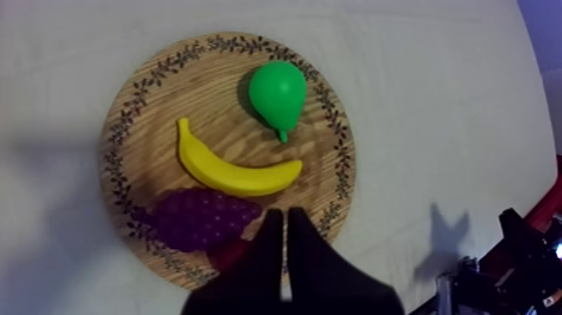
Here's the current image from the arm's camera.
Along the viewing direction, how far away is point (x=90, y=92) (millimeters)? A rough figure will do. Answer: roughly 336mm
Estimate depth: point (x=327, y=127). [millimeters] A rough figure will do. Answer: roughly 444mm
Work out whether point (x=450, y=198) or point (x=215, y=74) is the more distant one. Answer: point (x=450, y=198)
